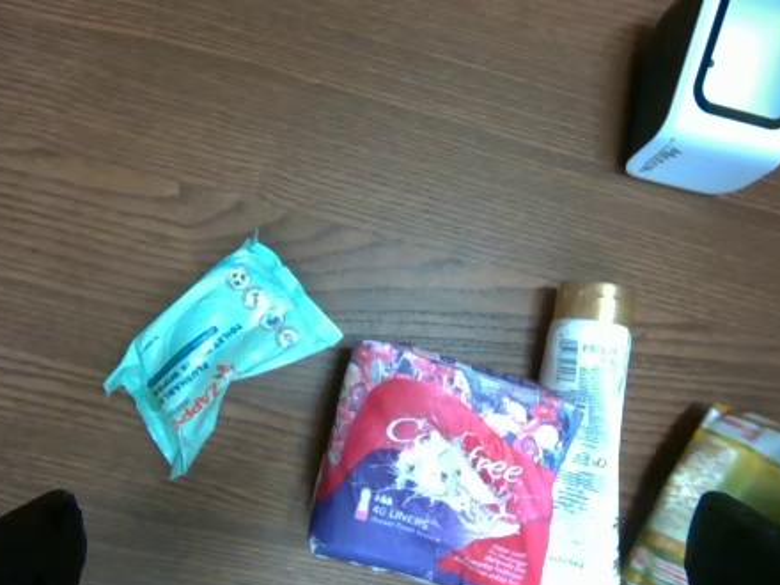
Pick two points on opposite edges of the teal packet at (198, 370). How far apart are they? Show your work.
True span ≈ 12.1 cm
Edge pixels: (143, 418), (299, 284)
Apparent span = √((299 − 143)² + (418 − 284)²) = 206 px
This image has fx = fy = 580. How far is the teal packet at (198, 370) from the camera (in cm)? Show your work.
Depth = focal length × true span / apparent span = 580 × 12.1 / 206 = 34.1 cm
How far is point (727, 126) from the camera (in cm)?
35.2
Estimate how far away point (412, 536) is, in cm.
30.0
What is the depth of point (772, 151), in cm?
35.9
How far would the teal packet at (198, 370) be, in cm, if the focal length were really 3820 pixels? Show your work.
Depth = focal length × true span / apparent span = 3820 × 12.1 / 206 = 224.4 cm
